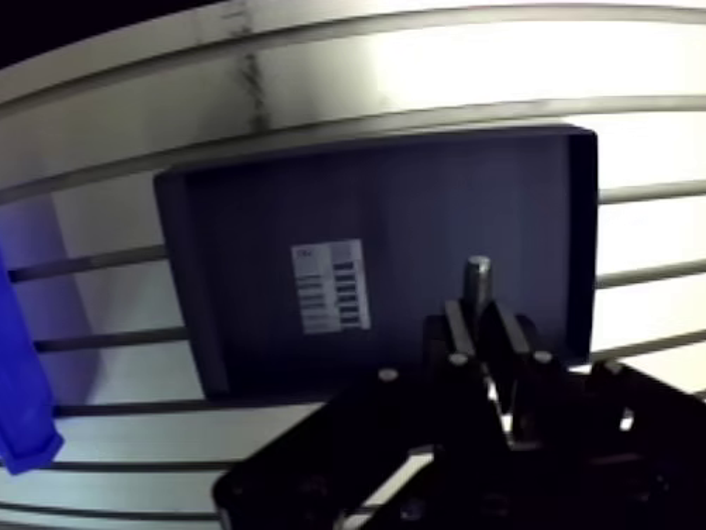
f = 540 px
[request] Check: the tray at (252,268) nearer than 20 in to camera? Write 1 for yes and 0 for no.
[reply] 1
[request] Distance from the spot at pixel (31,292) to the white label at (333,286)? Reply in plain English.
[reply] 7.6 in
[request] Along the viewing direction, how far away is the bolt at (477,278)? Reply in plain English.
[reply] It's about 6.6 in away.
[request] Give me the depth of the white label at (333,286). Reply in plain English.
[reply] Approximately 11.1 in.
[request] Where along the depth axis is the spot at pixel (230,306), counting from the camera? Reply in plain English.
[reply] Somewhere near 11.3 in.
